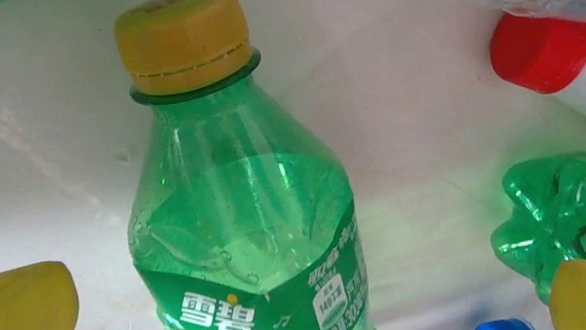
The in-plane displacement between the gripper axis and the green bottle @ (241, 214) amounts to 16 mm to the left and 2 mm up.
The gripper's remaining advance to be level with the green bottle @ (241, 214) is 19 mm.
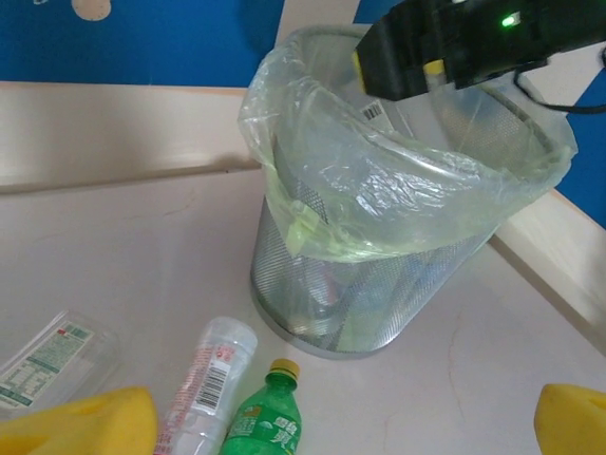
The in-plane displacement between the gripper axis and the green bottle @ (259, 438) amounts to 67 mm to the left and 207 mm down.
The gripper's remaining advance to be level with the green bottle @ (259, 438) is 165 mm.
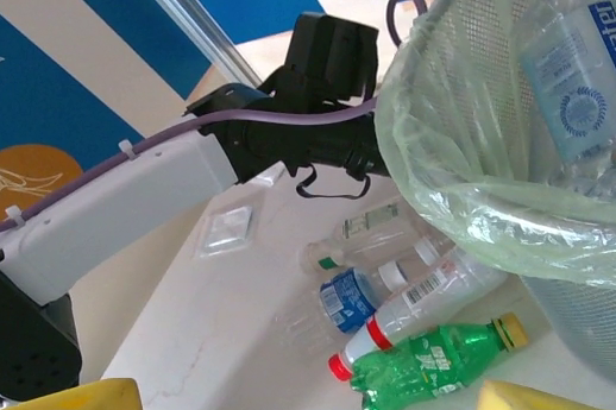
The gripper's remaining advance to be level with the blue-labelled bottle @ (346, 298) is 346 mm.
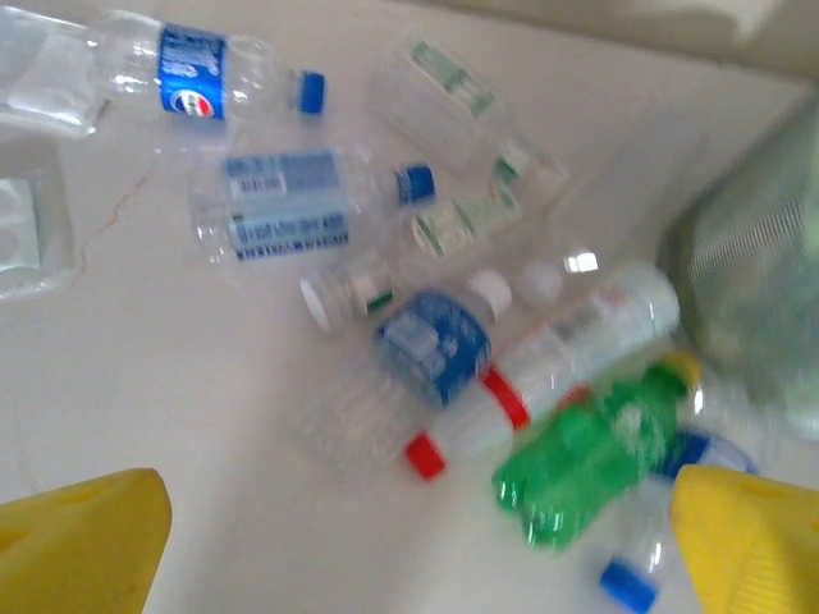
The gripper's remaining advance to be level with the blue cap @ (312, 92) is 339 mm.
